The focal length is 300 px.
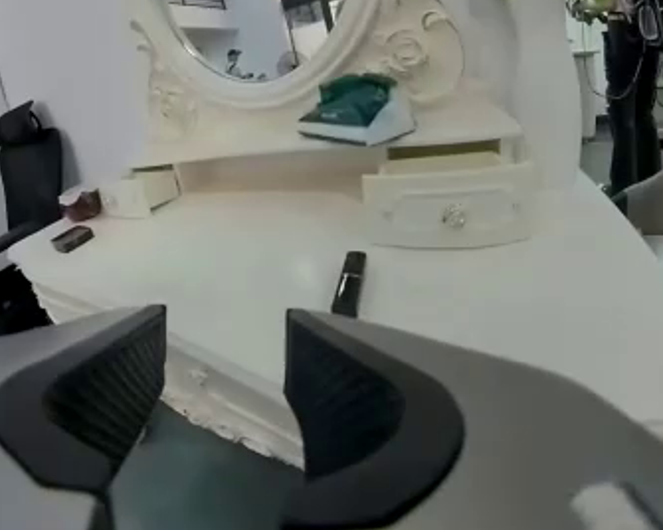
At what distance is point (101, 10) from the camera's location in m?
0.423

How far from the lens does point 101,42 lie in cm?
48.4

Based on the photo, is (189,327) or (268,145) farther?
(268,145)

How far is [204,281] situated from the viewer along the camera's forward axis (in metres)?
0.325

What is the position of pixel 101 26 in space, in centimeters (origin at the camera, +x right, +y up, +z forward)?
(-58.5, 61.8, 45.4)

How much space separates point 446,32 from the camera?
35.8 cm

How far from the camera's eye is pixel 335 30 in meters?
0.379

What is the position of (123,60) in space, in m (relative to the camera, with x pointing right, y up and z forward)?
(-0.517, 0.514, 0.512)

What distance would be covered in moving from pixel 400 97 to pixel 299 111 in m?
0.221

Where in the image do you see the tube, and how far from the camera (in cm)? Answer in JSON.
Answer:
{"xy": [351, 279], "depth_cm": 27.4}

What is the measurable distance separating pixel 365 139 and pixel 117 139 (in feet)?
2.589

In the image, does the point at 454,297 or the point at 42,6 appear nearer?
the point at 454,297

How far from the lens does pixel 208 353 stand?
0.249 metres

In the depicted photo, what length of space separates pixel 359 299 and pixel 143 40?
2.220 ft

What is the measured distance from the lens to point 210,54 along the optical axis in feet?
1.556

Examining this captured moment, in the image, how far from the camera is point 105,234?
1.419 ft

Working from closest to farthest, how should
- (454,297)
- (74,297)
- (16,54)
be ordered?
1. (454,297)
2. (74,297)
3. (16,54)

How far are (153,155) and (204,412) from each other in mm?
512
